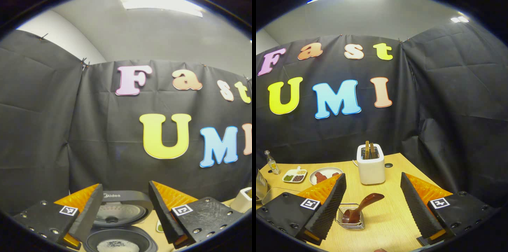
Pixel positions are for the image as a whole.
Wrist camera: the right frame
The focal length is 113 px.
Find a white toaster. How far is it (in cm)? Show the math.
Pixel: (370, 169)
Opposite edges: (357, 164), (384, 161)
Size in pixels = sqrt((384 - 357)^2 + (164 - 161)^2) = 27 px
Actual size: about 11.5 cm
Distance from the camera = focal length * actual size / size in pixels = 113 * 11.5 / 27 = 48.1 cm
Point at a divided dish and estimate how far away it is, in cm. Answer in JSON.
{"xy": [294, 175], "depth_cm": 51.2}
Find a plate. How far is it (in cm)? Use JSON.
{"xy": [325, 174], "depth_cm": 56.8}
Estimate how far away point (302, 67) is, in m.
0.676
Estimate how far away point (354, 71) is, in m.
0.833
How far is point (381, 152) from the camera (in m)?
0.505
